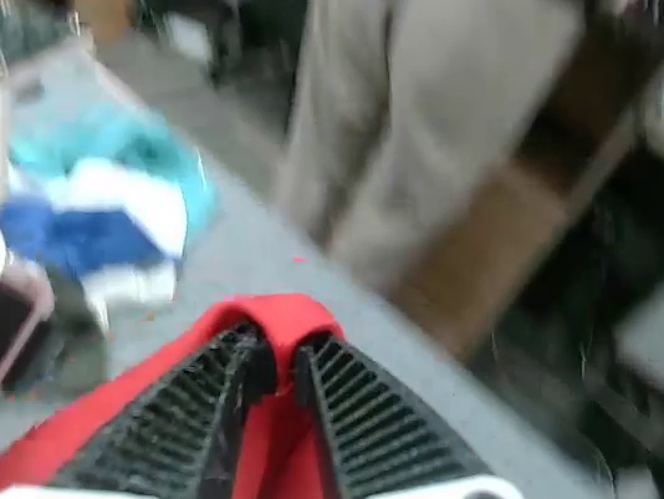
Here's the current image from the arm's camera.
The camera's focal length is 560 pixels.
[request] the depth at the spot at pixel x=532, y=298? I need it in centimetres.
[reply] 153.2cm
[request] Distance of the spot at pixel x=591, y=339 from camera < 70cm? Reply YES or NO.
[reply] NO
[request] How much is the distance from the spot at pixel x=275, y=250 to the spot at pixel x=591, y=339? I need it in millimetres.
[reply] 1202mm
